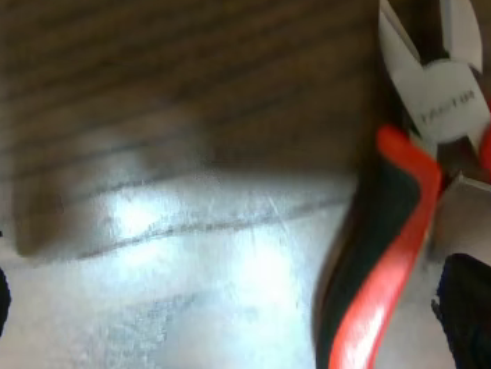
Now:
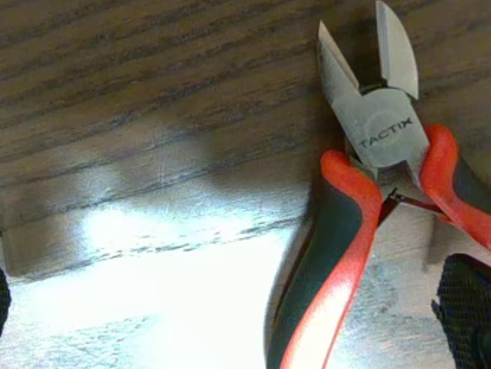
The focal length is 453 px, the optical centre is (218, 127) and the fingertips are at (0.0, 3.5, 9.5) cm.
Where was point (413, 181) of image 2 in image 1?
[476, 157]
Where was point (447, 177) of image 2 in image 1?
out of view
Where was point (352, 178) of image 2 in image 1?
[410, 155]
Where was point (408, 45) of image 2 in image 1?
[472, 16]
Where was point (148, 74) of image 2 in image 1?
[195, 53]
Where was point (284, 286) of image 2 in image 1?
[334, 267]
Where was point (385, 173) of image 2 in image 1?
[446, 148]
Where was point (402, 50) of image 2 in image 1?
[466, 22]
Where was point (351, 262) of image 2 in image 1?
[404, 245]
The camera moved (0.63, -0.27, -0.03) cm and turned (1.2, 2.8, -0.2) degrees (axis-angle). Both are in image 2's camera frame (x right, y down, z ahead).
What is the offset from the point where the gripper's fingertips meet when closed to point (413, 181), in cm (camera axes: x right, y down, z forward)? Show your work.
Same point in image 1: (476, 157)
Lens distortion: small
Corrected for the turn = (476, 157) rotated by (-1.2, -2.8, 0.2) degrees = (448, 166)
Parallax in x = 448 − 413 = 35 px
Pixels from centre = 448 − 218 = 230 px
Depth = (focal length × move right − pixels from centre × move ahead) / parallax = (453 × 0.63 − 230 × (-0.03)) / 35 = (285.39 − (-6.9)) / 35 = 292.29 / 35 = 8.4 cm
Right of the camera = (x − centre x) × depth / focal length = (413 − 218) × 8.4 / 453 = 3.6 cm
Down from the camera = (y − centre y) × depth / focal length = (181 − 127) × 8.4 / 453 = 1.0 cm
Offset = (right, down, depth) − fingertips = (3.6, 1.0, 8.4) − (0.0, 3.5, 9.5) = (3.6, -2.5, -1.1) cm
Between the fingers? no
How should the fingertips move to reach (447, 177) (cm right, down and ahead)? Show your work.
Same point in image 1: out of view, so can't triangulate
Depth ≈ 8.3 cm
Right of the camera = (x − centre x) × depth / focal length = (447 − 218) × 8.3 / 453 = 4.2 cm
Down from the camera = (y − centre y) × depth / focal length = (177 − 127) × 8.3 / 453 = 0.9 cm
Offset = (right, down, depth) − fingertips = (4.2, 0.9, 8.3) − (0.0, 3.5, 9.5) = (4.2, -2.6, -1.2) cm
Between the fingers? no
